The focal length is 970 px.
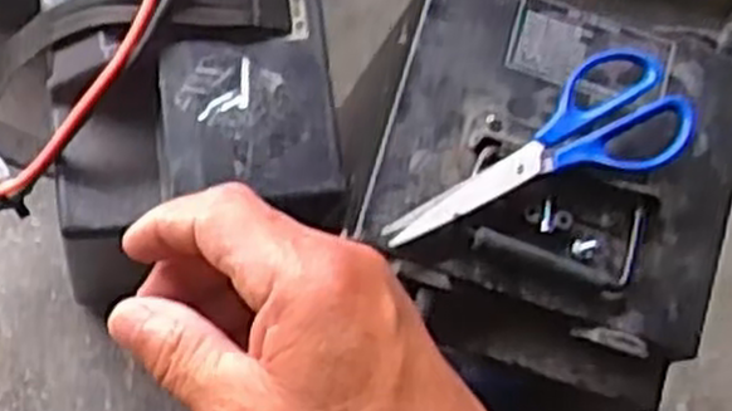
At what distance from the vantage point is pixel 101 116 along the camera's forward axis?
550mm

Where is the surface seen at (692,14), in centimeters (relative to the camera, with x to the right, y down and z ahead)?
(29.6, -17.4, 100.1)

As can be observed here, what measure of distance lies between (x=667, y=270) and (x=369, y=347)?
0.977ft

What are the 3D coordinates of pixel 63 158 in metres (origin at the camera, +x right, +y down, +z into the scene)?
(-0.175, -0.028, 0.550)

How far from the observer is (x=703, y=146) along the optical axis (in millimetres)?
560

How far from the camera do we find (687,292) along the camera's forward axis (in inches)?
21.17

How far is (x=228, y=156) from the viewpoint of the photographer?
1.755ft

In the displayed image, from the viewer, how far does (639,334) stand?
1.714 ft

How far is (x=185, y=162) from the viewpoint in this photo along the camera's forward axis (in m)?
0.531

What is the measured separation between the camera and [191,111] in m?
0.536

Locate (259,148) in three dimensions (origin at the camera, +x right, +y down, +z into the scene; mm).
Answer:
(-60, -31, 541)

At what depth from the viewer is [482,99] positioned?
1.754ft

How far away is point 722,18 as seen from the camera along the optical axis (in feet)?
3.230
